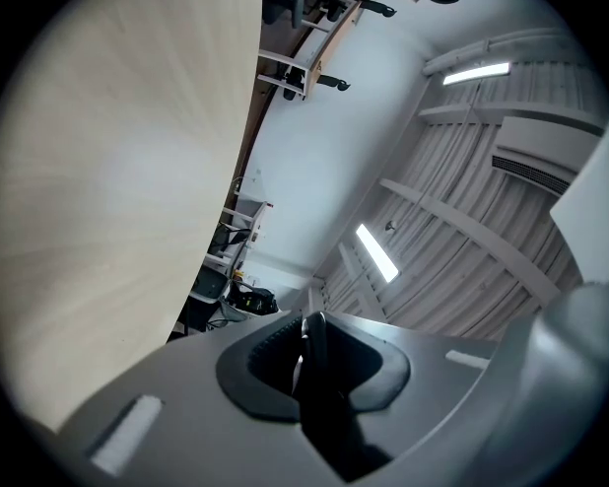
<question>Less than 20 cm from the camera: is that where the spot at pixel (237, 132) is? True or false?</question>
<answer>false</answer>
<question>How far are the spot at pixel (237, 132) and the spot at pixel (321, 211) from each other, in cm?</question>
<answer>287.9</answer>
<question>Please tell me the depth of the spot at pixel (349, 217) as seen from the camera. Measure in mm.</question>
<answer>3269</answer>
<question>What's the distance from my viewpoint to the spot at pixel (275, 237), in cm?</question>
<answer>358.8</answer>
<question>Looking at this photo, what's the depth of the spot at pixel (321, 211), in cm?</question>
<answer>321.5</answer>
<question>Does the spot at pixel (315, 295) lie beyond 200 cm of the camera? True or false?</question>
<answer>true</answer>
